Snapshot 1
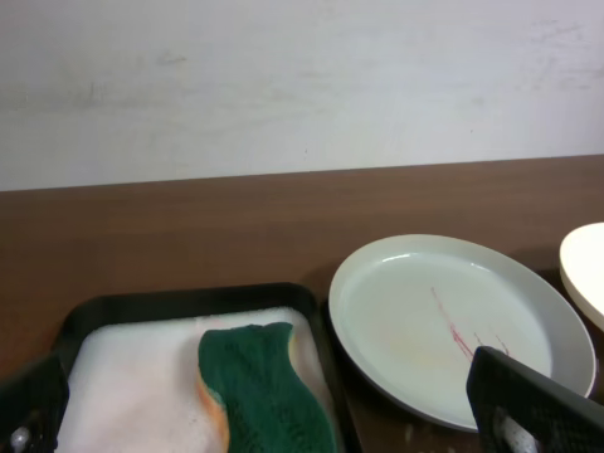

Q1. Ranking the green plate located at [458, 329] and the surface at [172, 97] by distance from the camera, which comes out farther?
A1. the surface at [172, 97]

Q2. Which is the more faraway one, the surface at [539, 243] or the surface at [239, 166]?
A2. the surface at [239, 166]

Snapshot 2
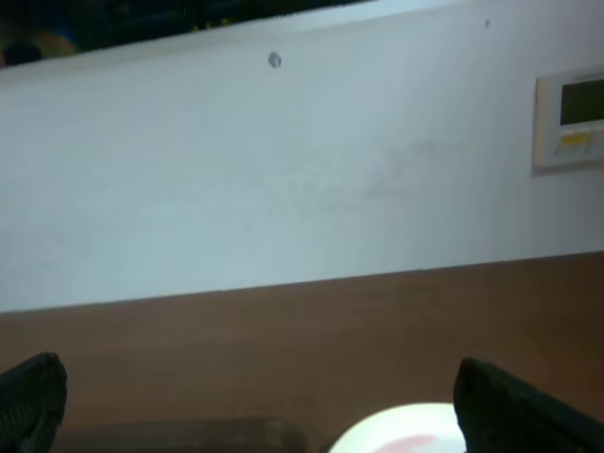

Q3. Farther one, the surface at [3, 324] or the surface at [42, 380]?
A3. the surface at [3, 324]

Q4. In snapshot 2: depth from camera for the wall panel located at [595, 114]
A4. approx. 59.2 cm

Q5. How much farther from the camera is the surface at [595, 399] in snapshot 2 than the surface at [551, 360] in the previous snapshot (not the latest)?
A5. 7.1 cm

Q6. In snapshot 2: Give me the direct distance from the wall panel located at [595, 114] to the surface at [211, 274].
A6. approx. 59.1 cm

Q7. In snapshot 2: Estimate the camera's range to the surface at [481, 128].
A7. approx. 59.7 cm

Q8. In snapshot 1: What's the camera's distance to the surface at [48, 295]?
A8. approx. 36.0 cm

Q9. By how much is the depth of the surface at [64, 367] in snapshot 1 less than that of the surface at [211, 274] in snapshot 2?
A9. 38.7 cm

